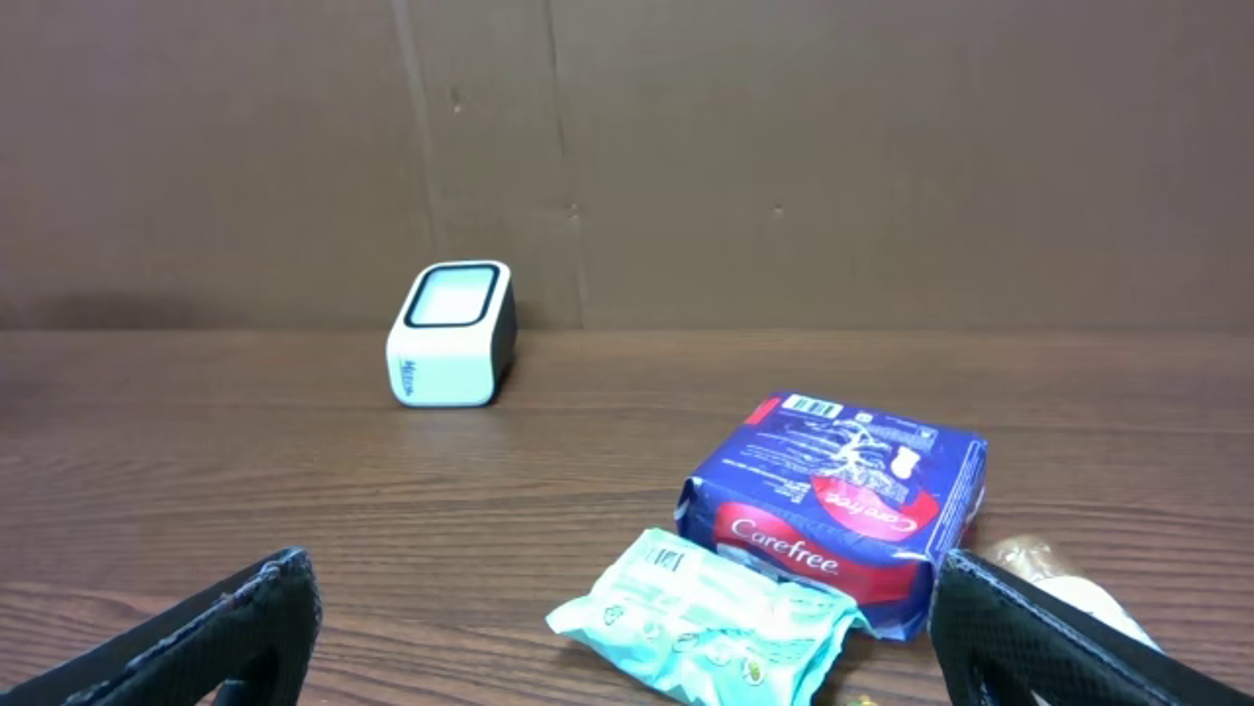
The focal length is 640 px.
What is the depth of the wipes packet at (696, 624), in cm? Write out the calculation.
Real size ≈ 10.7 cm
Edges: (593, 588), (826, 670)
Size in pixels = √((826 - 593)² + (670 - 588)²) = 247 px
Distance = focal length × real size / size in pixels = 640 × 10.7 / 247 = 27.7 cm
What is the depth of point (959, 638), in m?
0.087
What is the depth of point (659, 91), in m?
0.551
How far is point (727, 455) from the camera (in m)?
0.342
